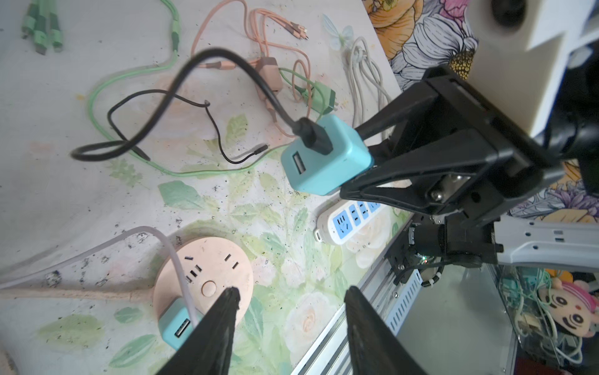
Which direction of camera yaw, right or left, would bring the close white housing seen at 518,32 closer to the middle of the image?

right

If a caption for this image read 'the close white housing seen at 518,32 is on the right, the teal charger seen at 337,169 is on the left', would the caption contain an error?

no

